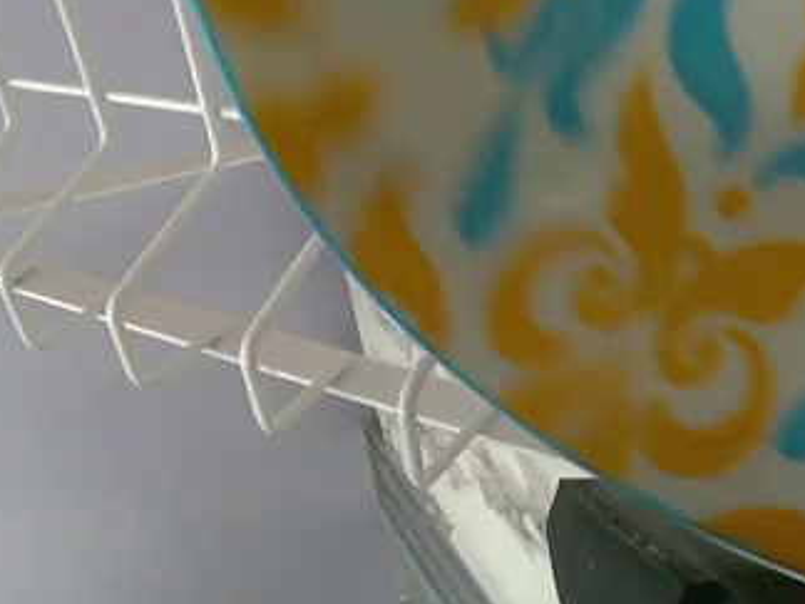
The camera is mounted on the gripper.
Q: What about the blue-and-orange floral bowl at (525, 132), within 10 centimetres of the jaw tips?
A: yes
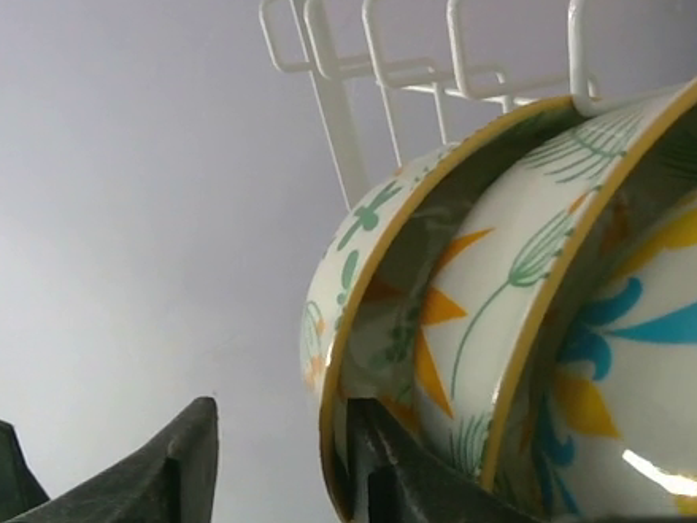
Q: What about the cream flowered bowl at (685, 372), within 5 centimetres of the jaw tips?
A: no
